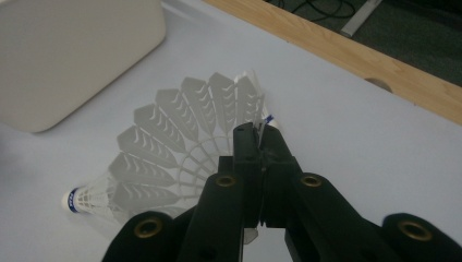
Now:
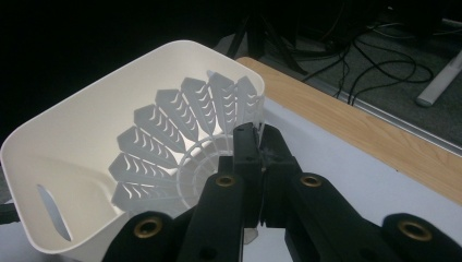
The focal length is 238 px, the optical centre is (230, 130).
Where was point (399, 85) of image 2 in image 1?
[327, 20]
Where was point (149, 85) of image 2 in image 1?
out of view
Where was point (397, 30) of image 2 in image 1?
out of view
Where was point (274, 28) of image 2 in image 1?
out of view
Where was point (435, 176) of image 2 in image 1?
[320, 49]
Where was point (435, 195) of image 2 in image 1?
[314, 57]
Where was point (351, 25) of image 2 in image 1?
out of view
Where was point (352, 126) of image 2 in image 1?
[258, 14]
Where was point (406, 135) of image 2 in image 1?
[303, 21]
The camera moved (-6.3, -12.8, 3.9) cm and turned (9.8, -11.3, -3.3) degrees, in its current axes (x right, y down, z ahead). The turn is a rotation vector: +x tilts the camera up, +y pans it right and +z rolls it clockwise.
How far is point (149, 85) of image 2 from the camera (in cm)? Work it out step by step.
Same point in image 1: out of view, so can't triangulate
Estimated depth ≈ 35.8 cm
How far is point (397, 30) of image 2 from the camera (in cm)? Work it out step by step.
Same point in image 1: out of view, so can't triangulate
Estimated depth ≈ 164.3 cm
